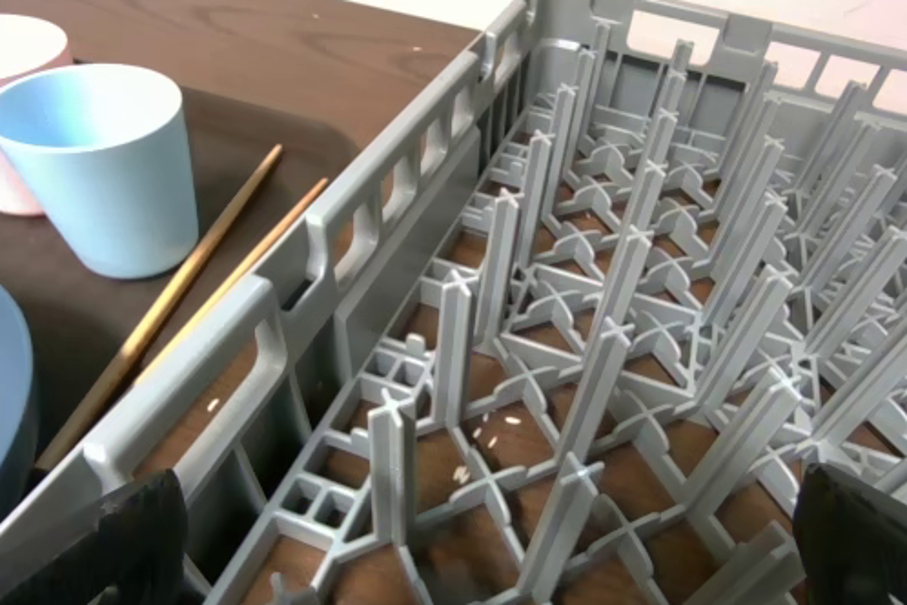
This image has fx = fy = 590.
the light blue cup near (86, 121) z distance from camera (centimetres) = 28.3
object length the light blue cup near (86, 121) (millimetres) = 97
